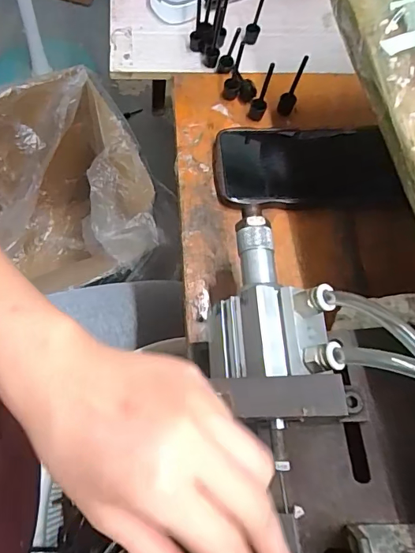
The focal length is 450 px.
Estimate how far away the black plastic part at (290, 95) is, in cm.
40.0
